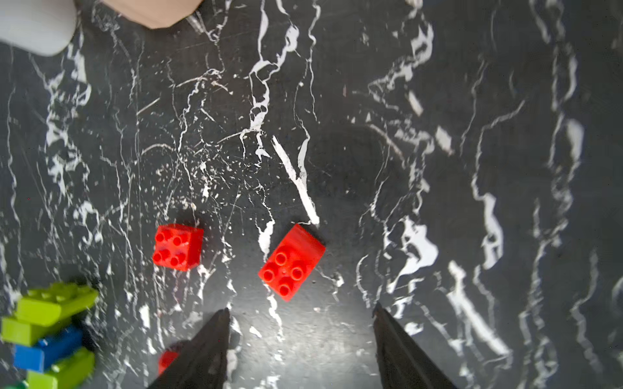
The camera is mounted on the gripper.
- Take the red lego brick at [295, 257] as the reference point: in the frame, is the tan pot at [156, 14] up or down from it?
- Up.
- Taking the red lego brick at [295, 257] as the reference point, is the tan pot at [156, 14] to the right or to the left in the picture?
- Left.
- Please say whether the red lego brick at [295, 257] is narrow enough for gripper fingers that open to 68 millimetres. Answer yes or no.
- Yes.
